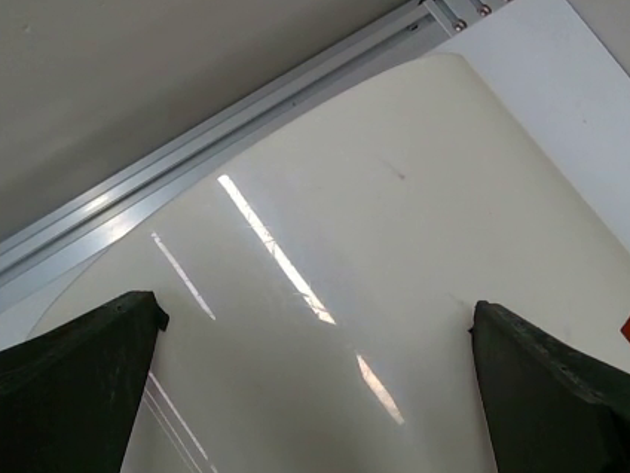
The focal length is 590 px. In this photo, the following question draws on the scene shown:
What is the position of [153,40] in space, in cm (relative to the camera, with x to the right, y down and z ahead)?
(-9.5, -11.5, 34.7)

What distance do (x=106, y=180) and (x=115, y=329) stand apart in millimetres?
336

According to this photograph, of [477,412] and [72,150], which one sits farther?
[72,150]

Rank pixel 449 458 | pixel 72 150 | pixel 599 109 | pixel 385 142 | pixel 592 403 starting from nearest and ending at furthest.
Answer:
pixel 592 403
pixel 449 458
pixel 385 142
pixel 72 150
pixel 599 109

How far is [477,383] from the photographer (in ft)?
0.490

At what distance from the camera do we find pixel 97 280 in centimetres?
16.2

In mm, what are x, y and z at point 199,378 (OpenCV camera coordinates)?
(-30, 37, 151)

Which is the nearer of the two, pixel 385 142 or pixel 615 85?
pixel 385 142

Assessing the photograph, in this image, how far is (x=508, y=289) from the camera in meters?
0.161

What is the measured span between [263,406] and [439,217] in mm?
70

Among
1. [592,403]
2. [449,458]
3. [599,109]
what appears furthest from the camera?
[599,109]

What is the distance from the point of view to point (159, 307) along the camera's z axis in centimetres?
15.6

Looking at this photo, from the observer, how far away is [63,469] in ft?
0.338

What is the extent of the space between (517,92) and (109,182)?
32.6cm

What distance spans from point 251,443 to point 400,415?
38mm

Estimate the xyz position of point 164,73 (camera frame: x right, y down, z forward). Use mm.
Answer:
(-97, -105, 382)

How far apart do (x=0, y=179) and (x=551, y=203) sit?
0.325 m

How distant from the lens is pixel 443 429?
14.4 cm

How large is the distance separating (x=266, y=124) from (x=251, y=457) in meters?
0.338

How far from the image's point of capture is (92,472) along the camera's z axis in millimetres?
116

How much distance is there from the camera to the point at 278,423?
0.147m

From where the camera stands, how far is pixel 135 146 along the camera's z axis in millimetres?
432

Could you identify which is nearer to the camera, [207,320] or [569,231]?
[207,320]
